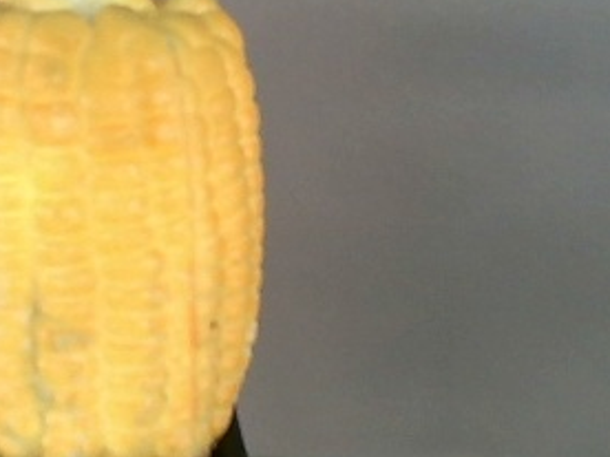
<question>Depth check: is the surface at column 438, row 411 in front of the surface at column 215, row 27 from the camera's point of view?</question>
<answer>no</answer>
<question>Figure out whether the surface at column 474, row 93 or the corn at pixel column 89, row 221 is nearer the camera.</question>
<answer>the corn at pixel column 89, row 221</answer>
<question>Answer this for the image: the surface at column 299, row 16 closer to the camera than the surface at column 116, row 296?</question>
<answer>no</answer>
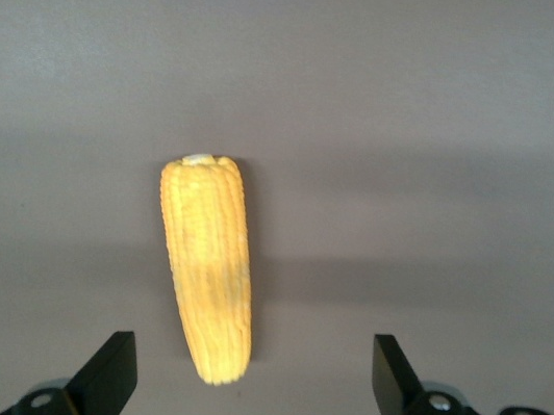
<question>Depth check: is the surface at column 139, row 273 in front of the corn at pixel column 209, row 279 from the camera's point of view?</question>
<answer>no</answer>
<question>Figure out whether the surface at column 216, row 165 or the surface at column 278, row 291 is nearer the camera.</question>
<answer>the surface at column 216, row 165</answer>
